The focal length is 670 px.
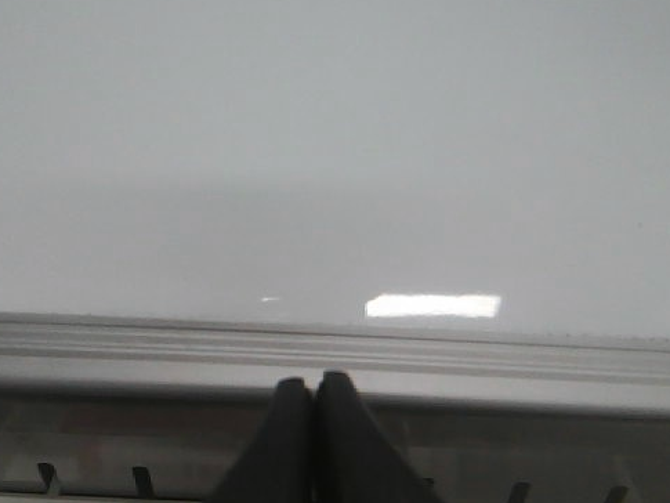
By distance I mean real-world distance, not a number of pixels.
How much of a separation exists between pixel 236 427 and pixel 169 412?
2.3 cm

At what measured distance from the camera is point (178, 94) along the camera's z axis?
0.19 m

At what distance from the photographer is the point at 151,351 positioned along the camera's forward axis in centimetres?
18.8

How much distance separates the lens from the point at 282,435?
9.1 centimetres

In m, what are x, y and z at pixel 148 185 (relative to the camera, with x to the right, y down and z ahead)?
(-0.053, -0.019, 0.191)

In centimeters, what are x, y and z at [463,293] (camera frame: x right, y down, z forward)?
(3.6, 1.2, 19.0)

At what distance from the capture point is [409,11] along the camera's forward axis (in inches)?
7.52

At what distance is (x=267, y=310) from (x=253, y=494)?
0.377ft

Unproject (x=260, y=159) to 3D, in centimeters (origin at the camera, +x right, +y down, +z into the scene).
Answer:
(-2.1, -2.6, 19.1)

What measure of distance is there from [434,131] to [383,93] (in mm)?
18

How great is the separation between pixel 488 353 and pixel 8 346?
13.3 cm

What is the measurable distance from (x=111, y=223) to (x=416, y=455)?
129 mm

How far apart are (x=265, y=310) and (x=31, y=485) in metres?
0.18

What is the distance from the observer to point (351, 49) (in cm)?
19.1

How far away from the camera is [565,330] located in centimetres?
18.9

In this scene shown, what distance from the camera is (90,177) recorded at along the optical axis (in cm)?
19.0

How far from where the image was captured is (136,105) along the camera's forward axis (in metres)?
0.19

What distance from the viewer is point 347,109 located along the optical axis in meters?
0.19
